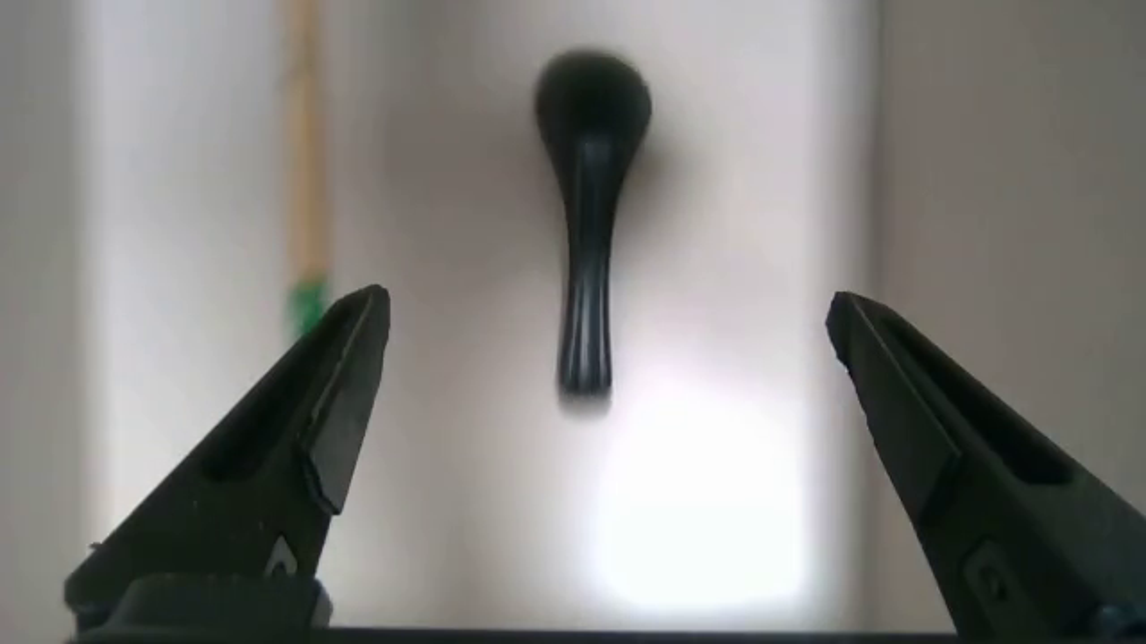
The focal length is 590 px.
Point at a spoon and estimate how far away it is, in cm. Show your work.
Pixel: (588, 213)
Opposite edges: (593, 52), (593, 405)
Size in the image = 405 - 52 = 353 px
Actual size ≈ 14.0 cm
Distance from the camera = focal length * actual size / size in the image = 590 * 14.0 / 353 = 23.4 cm
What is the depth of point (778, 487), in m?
0.250
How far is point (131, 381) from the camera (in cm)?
23.6
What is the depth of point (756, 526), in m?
0.251
